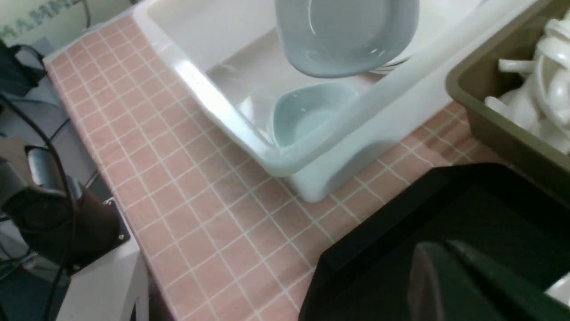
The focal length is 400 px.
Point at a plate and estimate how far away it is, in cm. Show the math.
Pixel: (343, 36)
Opposite edges: (280, 39), (411, 39)
Apparent span = 411 − 280 = 131 px
Actual span ≈ 12.9 cm
Distance = focal length × actual span / apparent span = 400 × 12.9 / 131 = 39.4 cm
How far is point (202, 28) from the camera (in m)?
0.646
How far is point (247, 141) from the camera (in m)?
0.397
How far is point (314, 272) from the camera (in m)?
0.458
